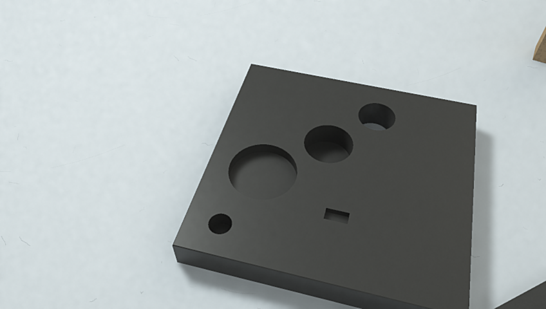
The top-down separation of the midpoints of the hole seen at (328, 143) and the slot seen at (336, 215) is 53 mm.
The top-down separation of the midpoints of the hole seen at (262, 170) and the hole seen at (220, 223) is 43 mm.
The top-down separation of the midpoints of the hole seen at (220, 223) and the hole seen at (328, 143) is 86 mm.
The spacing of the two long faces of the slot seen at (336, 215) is 7 mm.
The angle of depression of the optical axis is 52°.
